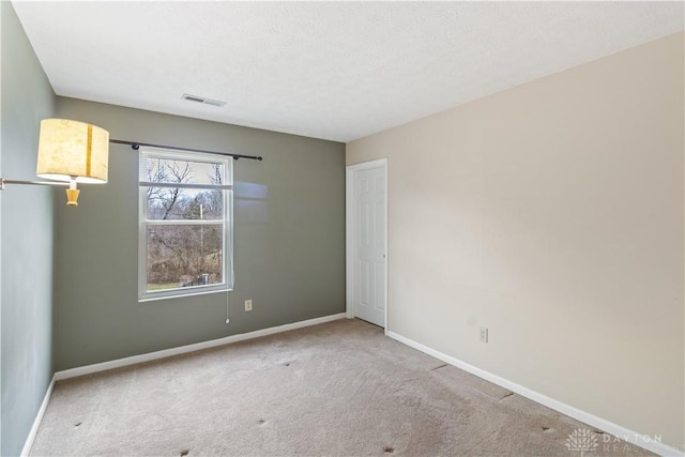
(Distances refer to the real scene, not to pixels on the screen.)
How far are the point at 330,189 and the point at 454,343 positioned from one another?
2352 millimetres

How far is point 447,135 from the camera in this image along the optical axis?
3.18 meters

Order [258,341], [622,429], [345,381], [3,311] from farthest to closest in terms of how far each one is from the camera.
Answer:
[258,341], [345,381], [622,429], [3,311]

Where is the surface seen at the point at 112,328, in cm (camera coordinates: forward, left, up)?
(305, 207, -90)

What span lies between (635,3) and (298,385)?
3.15 meters

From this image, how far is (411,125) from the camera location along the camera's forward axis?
140 inches

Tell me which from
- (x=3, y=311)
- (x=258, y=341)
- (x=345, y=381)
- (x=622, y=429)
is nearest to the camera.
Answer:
(x=3, y=311)

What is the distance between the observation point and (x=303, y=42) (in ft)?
6.58

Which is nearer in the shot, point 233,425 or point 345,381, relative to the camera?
point 233,425

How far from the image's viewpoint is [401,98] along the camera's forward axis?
2.92m

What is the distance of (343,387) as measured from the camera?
2.69 metres

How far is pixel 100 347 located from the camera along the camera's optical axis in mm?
2998

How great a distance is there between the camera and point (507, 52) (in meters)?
2.13

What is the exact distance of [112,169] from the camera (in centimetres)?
305

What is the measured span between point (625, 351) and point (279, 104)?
314 cm

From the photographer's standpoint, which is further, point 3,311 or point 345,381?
point 345,381

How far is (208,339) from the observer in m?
3.54

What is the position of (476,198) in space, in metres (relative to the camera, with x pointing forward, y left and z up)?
(2.93, -1.16, 0.26)

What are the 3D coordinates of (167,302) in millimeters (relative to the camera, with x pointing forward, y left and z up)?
(3326, 1721, -726)

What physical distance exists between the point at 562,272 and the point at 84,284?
150 inches

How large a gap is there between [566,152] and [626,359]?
1.37 m

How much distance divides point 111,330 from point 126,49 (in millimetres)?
2358

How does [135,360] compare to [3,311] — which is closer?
[3,311]
